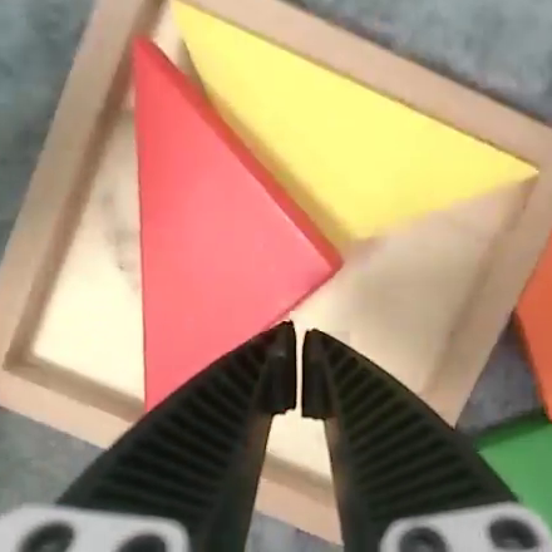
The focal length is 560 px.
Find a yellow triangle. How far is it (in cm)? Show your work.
Pixel: (343, 139)
Endpoints: (300, 202), (356, 84)
Size in the image = sqrt((356 - 300)**2 + (202 - 84)**2) = 131 px
Physical size ~ 3.1 cm
Depth = focal length * physical size / size in the image = 560 * 3.1 / 131 = 13.3 cm
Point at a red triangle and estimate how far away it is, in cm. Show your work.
Pixel: (211, 251)
Endpoints: (139, 224), (307, 218)
Size in the image = sqrt((307 - 139)**2 + (224 - 218)**2) = 168 px
Physical size ~ 4.2 cm
Depth = focal length * physical size / size in the image = 560 * 4.2 / 168 = 14.0 cm
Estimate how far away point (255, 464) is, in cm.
10.5
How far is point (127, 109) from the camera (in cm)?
14.4
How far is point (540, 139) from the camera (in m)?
0.14
